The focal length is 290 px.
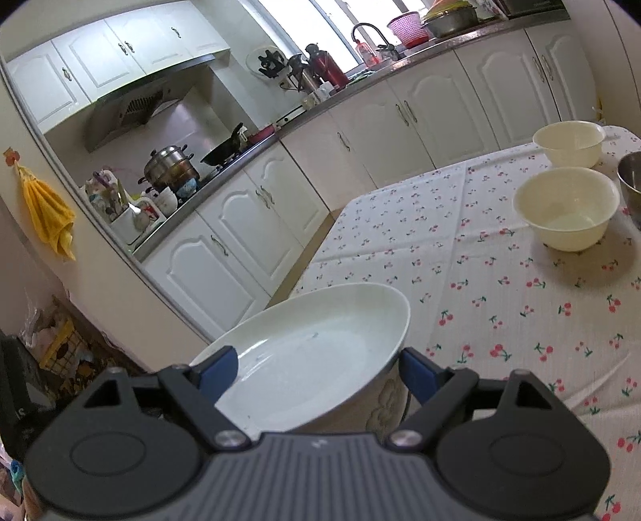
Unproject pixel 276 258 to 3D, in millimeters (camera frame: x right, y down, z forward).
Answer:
(-213, -116, 1530)

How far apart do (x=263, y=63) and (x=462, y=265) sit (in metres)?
2.020

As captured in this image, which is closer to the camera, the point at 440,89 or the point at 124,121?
the point at 440,89

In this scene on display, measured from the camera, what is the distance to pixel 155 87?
3.876 ft

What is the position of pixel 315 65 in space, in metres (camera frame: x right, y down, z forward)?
(-0.015, -1.290, 1.474)

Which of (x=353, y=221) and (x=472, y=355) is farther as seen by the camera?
(x=353, y=221)

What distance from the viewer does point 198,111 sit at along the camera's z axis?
1718 millimetres

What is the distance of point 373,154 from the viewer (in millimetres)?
1451

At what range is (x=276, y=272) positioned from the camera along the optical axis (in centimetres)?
151.1

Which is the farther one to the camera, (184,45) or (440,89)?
(184,45)

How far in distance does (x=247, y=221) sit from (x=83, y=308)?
90.2cm

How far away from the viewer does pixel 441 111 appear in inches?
44.45

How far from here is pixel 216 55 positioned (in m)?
1.479

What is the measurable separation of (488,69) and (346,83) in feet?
2.895

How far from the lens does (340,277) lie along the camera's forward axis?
365 mm

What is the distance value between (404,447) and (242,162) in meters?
1.557

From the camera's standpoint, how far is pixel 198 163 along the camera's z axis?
65.04 inches

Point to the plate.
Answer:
[309,353]
